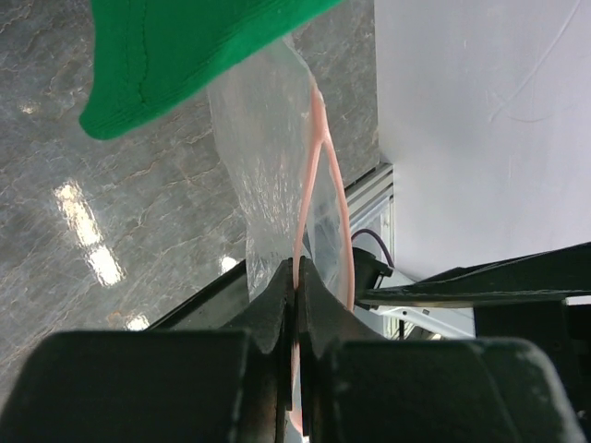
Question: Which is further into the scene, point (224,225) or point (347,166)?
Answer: point (347,166)

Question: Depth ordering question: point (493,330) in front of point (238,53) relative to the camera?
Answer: no

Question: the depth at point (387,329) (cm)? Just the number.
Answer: 74.0

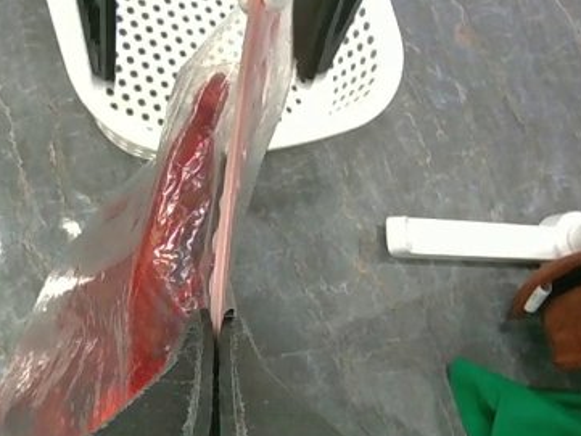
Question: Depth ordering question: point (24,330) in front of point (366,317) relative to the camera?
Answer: yes

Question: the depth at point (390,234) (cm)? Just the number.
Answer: 49.8

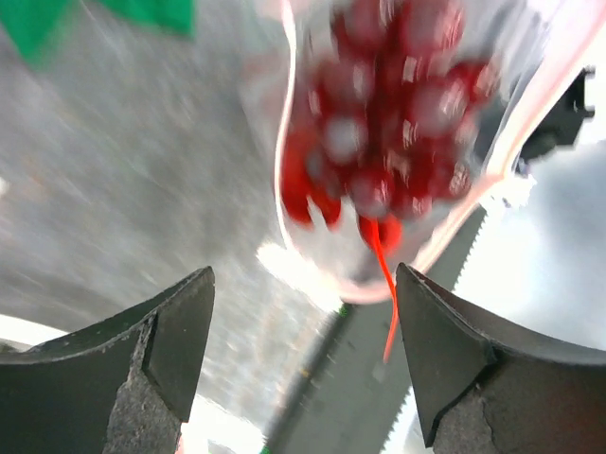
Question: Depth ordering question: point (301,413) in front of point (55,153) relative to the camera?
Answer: no

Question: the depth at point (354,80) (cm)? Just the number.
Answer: 15.6

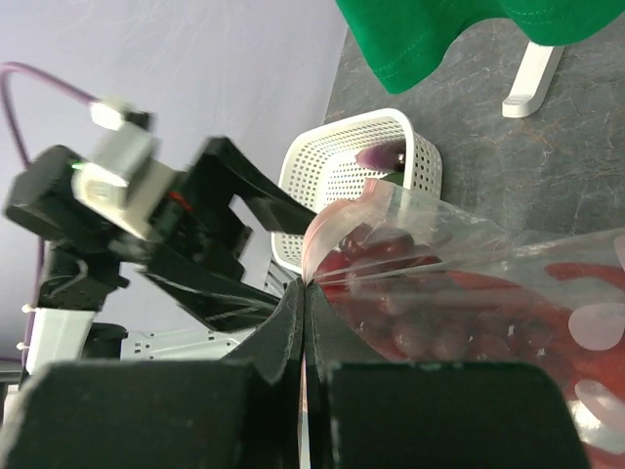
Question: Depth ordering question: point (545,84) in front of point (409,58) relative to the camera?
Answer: no

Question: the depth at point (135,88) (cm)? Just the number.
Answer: 69.4

